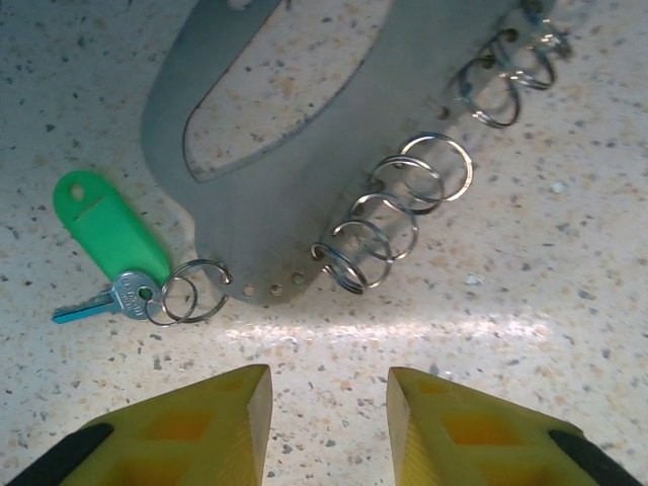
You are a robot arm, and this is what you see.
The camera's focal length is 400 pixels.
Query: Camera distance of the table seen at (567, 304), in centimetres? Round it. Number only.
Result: 14
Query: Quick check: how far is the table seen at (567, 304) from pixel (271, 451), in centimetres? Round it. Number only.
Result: 12
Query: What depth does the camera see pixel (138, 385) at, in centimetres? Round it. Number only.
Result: 14
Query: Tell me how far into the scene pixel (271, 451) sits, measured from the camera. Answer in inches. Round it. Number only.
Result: 6
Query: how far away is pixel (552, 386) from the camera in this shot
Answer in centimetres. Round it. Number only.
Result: 14
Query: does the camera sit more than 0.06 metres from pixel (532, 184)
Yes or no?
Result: yes
